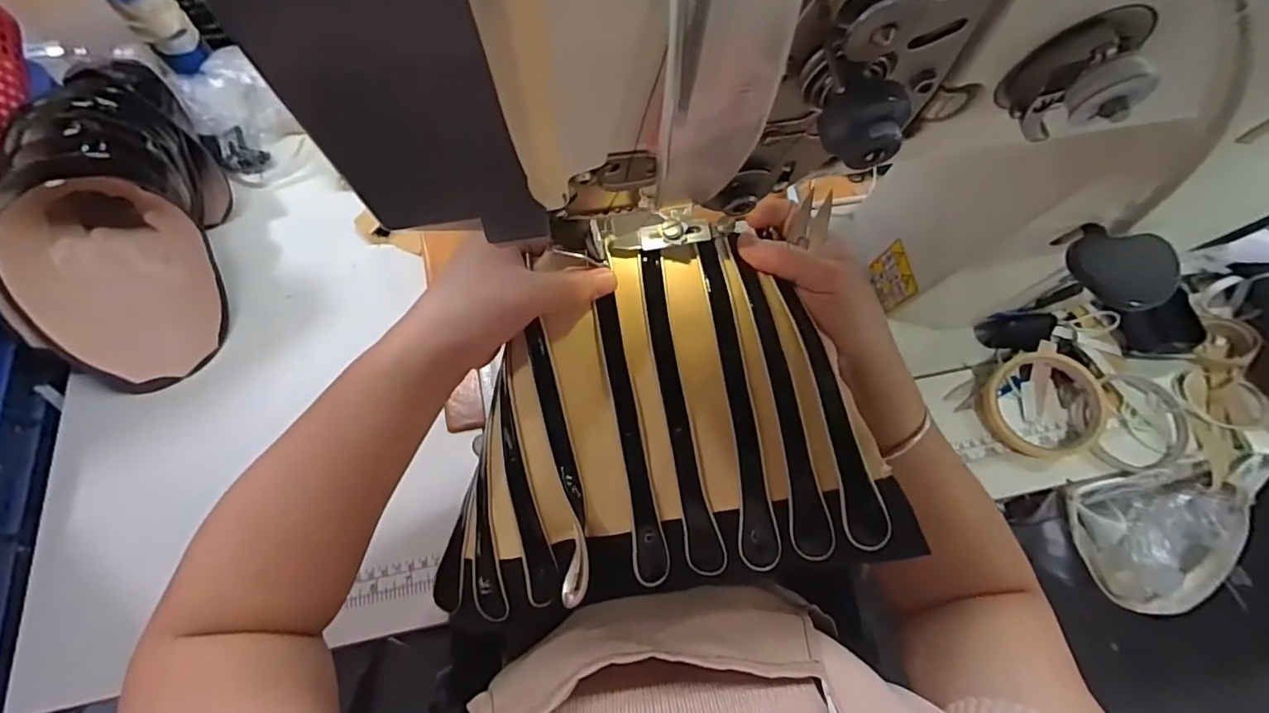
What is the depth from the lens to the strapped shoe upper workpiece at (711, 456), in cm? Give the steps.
Edge pixels: (433, 598), (912, 508)
Real span across the line of sight ~ 28.3 cm
Span in pixels = sqrt((912 - 433)**2 + (598 - 508)**2) = 487 px
Focal length ~ 570 px
Distance = focal length * real span / span in pixels = 570 * 28.3 / 487 = 33.1 cm
